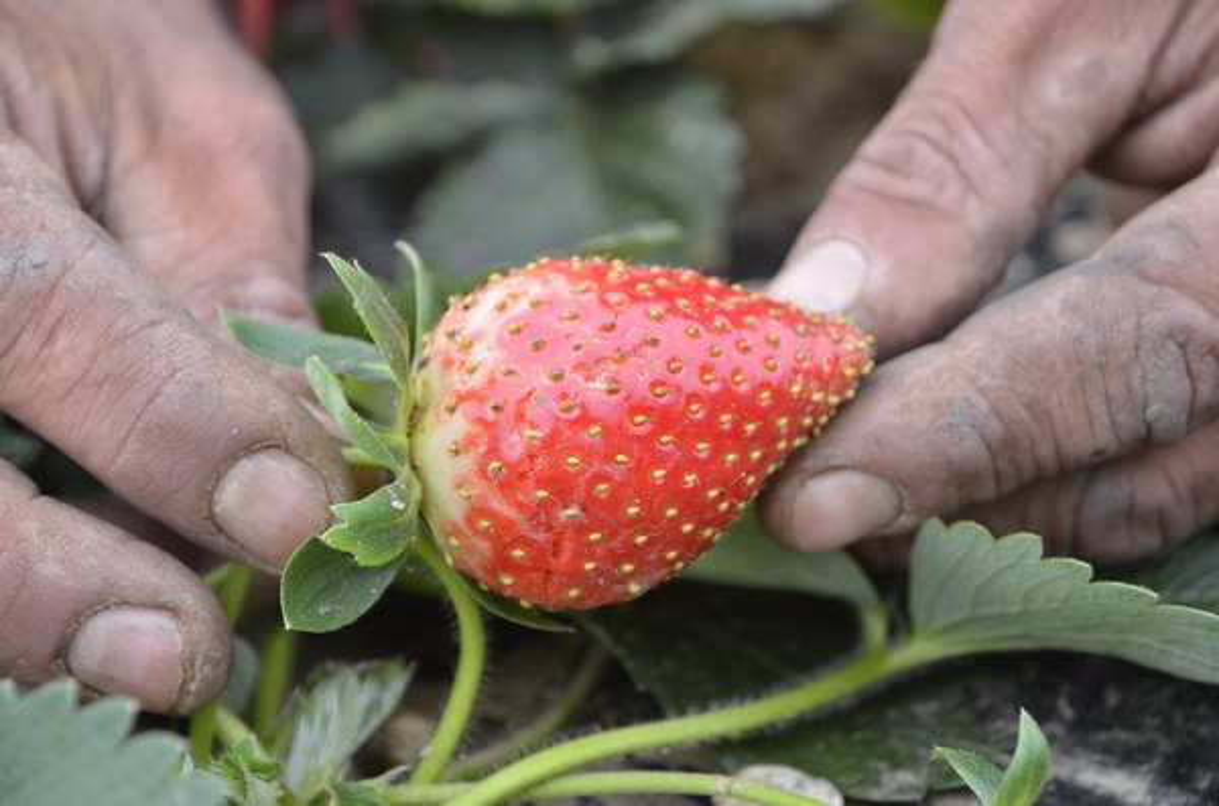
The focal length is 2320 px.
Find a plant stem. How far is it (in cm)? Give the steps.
Pixel: (462, 675)
Edge pixels: (433, 547), (433, 780)
Size in the image = 780 - 547 = 233 px
Real size: about 2.8 cm
Depth = focal length * real size / size in the image = 2320 * 2.8 / 233 = 27.9 cm
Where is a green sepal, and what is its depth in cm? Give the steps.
Pixel: (307, 346)
Edge pixels: (224, 321), (389, 368)
Size in the image = sqrt((389 - 224)^2 + (368 - 321)^2) = 172 px
Real size: about 2.0 cm
Depth = focal length * real size / size in the image = 2320 * 2.0 / 172 = 27.0 cm
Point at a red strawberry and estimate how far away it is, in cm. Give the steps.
Pixel: (614, 421)
Edge pixels: (423, 486), (862, 336)
Size in the image = sqrt((862 - 423)^2 + (486 - 336)^2) = 464 px
Real size: about 5.2 cm
Depth = focal length * real size / size in the image = 2320 * 5.2 / 464 = 26.0 cm
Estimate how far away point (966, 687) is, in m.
0.30
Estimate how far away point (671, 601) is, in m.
0.31
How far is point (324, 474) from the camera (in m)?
0.27
